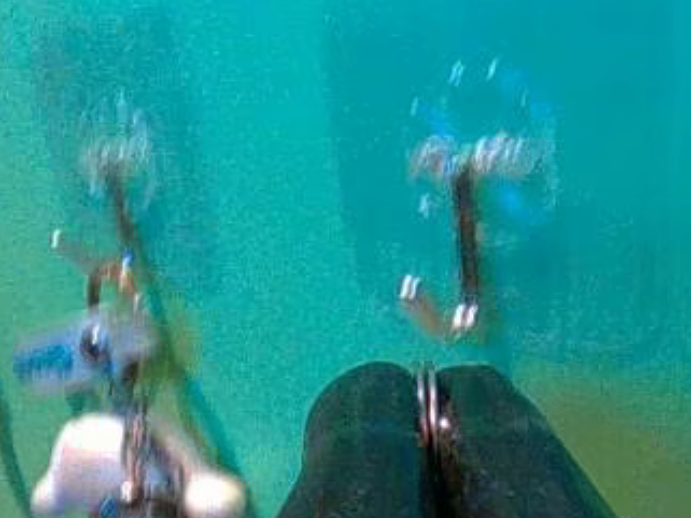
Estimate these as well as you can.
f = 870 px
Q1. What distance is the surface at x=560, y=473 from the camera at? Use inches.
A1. I'd say 3.0 in.

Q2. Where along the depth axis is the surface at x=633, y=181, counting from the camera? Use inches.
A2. Close to 4.5 in.

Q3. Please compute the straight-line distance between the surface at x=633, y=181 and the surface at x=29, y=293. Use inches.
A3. They're about 6.9 in apart.

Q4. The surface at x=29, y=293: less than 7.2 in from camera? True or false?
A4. false

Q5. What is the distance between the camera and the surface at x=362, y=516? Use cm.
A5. 6.9 cm.

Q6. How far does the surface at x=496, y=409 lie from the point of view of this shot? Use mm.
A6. It's about 89 mm away.

